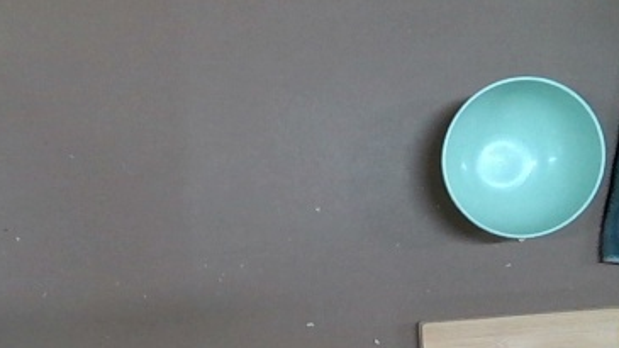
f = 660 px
<question>To set a sponge in the opposite half of the image from the green bowl at (523, 148), should the robot put it in the right or left half?</question>
<answer>Left.</answer>
<question>Starting from the middle of the photo, should the arm slide right or left to avoid the green bowl at (523, 148)?</question>
<answer>Left.</answer>
